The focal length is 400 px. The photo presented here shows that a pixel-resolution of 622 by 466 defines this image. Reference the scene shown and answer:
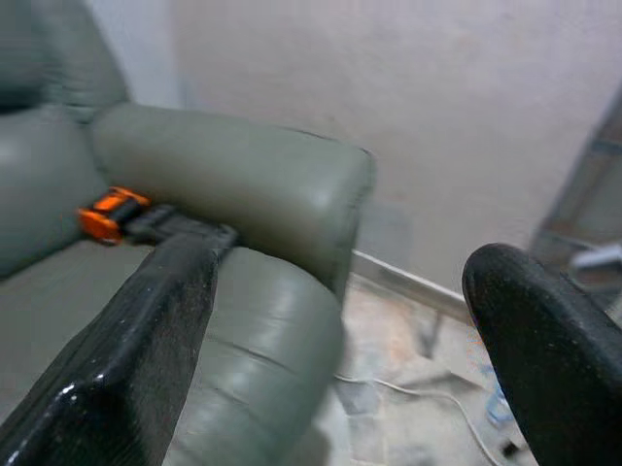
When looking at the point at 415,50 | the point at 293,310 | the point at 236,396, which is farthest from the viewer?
the point at 415,50

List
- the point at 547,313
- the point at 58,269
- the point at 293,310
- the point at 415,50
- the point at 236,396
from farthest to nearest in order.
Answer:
the point at 415,50 → the point at 58,269 → the point at 293,310 → the point at 236,396 → the point at 547,313

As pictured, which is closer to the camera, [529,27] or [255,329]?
[255,329]

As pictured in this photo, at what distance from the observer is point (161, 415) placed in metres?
0.070

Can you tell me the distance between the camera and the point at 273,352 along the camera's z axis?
570 millimetres

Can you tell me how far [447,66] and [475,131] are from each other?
0.535 feet

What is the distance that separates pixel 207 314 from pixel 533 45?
94.0cm

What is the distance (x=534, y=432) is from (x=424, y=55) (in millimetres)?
964

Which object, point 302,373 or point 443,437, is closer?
point 302,373

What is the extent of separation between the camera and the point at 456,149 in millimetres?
970

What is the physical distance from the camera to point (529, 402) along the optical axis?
0.075 m

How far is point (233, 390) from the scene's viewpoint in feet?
1.718

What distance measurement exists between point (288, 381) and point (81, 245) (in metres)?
0.524

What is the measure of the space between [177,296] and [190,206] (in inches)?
29.51

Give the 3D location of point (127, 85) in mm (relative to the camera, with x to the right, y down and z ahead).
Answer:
(-444, -352, 934)

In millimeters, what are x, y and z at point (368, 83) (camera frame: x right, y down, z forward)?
(139, -382, 1006)

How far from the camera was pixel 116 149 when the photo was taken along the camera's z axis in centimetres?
84.5

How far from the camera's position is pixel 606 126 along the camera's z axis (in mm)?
724

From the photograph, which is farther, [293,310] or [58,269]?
[58,269]

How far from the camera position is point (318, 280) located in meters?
0.680

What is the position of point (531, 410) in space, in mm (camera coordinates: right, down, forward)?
(41, 34, 75)

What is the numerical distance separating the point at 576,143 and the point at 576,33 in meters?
0.219

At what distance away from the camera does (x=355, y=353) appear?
1086 millimetres
